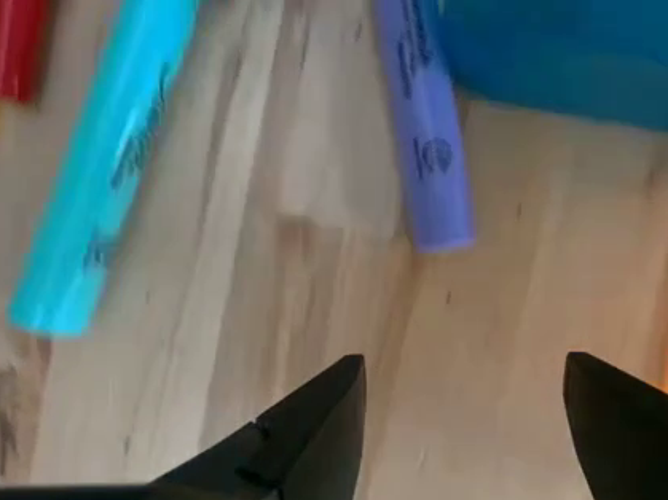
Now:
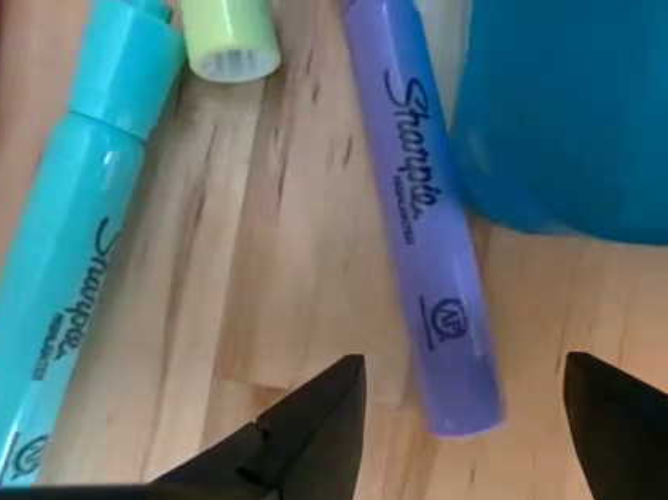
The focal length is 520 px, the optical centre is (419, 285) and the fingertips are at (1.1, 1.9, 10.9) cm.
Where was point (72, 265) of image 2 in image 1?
[140, 98]
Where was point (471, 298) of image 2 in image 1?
[453, 144]
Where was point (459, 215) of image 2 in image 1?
[447, 79]
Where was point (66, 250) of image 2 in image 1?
[136, 86]
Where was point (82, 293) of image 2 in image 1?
[147, 122]
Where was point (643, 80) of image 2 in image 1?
out of view
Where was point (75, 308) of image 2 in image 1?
[142, 133]
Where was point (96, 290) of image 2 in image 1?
[158, 122]
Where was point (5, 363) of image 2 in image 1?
[86, 180]
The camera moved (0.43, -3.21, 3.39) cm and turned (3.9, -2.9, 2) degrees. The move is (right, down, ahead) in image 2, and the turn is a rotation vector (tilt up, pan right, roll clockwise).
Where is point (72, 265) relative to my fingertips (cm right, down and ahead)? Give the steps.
In image 1: (140, 98)
Lens distortion: small
Without the rotation = (140, 98) rotated by (-3.9, 2.9, -2) degrees = (173, 150)
Shift in y = 150 − 265 = -115 px
Pixels from centre = 150 − 285 = -135 px
Depth = (focal length × move down − pixels from centre × move ahead) ÷ shift = (520 × (-3.21) − (-135) × 3.39) ÷ (-115) = (-1669.2 − (-457.65)) ÷ (-115) = -1211.55 ÷ (-115) = 10.5 cm
Right of the camera = (x − centre x) × depth ÷ focal length = (72 − 419) × 10.5 ÷ 520 = -7.0 cm
Down from the camera = (y − centre y) × depth ÷ focal length = (265 − 285) × 10.5 ÷ 520 = -0.4 cm
From the fingertips = (right, down, depth) − fingertips = (-7.0, -0.4, 10.5) − (1.1, 1.9, 10.9) = (-8.1, -2.3, -0.4) cm
Between the fingers? no
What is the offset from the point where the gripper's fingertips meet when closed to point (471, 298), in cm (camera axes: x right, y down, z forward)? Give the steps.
In image 1: (453, 144)
Lens distortion: small
Without the rotation = (453, 144) rotated by (-3.9, 2.9, -2) degrees = (475, 179)
Shift in y = 179 − 298 = -119 px
Pixels from centre = 179 − 285 = -106 px
Depth = (focal length × move down − pixels from centre × move ahead) ÷ shift = (520 × (-3.21) − (-106) × 3.39) ÷ (-119) = (-1669.2 − (-359.34)) ÷ (-119) = -1309.86 ÷ (-119) = 11.0 cm
Right of the camera = (x − centre x) × depth ÷ focal length = (471 − 419) × 11.0 ÷ 520 = 1.1 cm
Down from the camera = (y − centre y) × depth ÷ focal length = (298 − 285) × 11.0 ÷ 520 = 0.3 cm
From the fingertips = (right, down, depth) − fingertips = (1.1, 0.3, 11.0) − (1.1, 1.9, 10.9) = (0.0, -1.6, 0.1) cm
Between the fingers? maybe
